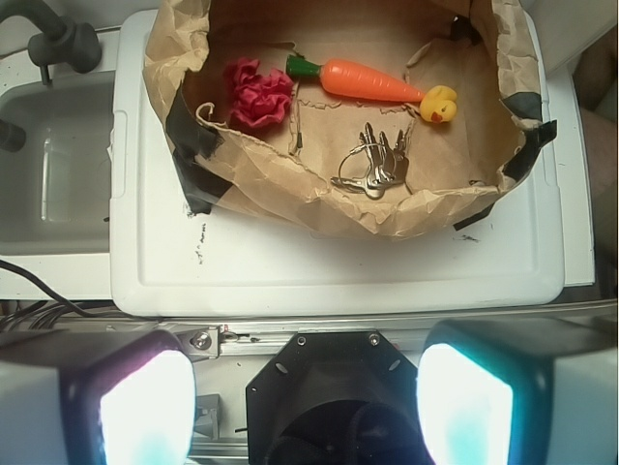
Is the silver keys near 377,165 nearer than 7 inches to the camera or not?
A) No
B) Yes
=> A) No
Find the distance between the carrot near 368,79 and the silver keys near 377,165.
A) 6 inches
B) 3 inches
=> B) 3 inches
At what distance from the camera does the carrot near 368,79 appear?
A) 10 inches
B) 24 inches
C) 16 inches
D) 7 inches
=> A) 10 inches
